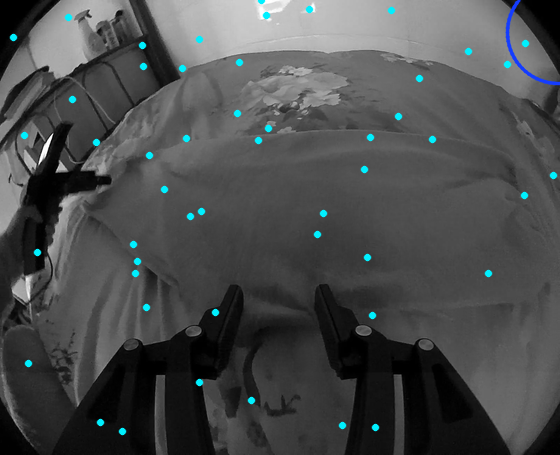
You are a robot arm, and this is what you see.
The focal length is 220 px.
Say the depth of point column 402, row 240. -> 128 mm
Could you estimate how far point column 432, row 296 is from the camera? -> 108 mm
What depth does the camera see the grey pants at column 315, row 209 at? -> 159 mm
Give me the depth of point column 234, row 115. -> 332 mm
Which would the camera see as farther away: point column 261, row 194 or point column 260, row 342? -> point column 261, row 194
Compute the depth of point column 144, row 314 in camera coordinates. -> 140 mm
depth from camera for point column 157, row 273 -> 155 mm
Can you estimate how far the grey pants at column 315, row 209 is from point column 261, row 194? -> 49 mm
